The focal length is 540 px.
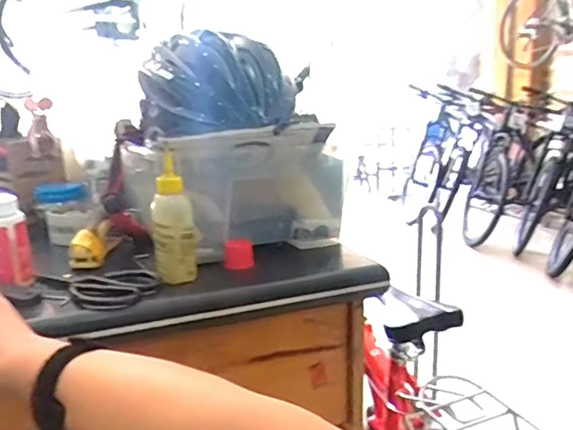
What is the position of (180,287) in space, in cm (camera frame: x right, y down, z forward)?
(-11.6, 8.0, 59.6)

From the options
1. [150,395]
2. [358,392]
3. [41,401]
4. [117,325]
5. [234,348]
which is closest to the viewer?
[150,395]

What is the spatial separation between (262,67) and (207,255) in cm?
24.0

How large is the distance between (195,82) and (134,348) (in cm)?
31.6

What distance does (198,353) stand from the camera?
2.004 feet

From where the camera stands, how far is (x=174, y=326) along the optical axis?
1.906 feet

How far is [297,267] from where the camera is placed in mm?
714

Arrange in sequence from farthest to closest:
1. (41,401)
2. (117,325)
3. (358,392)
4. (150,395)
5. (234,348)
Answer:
1. (358,392)
2. (234,348)
3. (117,325)
4. (41,401)
5. (150,395)

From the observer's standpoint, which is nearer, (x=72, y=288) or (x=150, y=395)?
(x=150, y=395)

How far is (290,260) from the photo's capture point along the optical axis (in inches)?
28.14

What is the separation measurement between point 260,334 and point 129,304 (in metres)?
0.160

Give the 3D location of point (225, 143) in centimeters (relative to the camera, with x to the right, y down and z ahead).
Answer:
(-6.9, -8.1, 61.6)

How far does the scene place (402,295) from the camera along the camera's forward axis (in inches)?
43.34

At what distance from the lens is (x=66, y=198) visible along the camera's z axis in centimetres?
83.6

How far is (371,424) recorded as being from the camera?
134.5 centimetres

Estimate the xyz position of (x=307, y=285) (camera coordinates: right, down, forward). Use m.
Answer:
(0.024, 0.079, 0.608)

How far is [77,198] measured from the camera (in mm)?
838

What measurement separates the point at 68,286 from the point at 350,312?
32.1 centimetres

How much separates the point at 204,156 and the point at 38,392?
0.319 metres

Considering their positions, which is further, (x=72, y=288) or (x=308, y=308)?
(x=308, y=308)

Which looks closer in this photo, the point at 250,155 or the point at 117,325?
the point at 117,325

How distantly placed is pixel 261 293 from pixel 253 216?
124 millimetres

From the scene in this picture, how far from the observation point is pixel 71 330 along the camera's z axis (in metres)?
0.537
